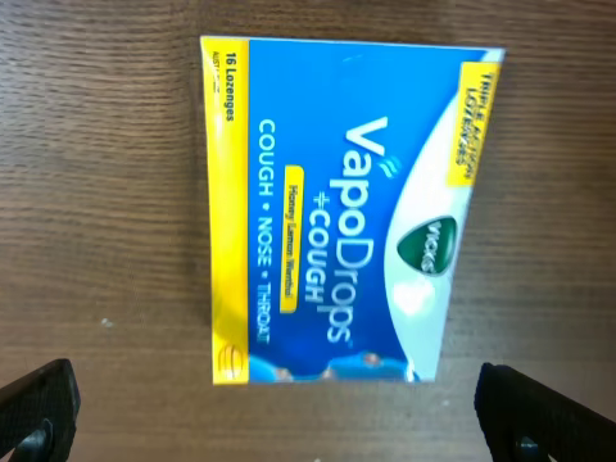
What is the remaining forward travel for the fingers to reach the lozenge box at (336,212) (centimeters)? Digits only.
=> 4.2
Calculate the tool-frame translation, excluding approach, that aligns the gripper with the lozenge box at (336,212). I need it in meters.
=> right: 0.014, then up: 0.025
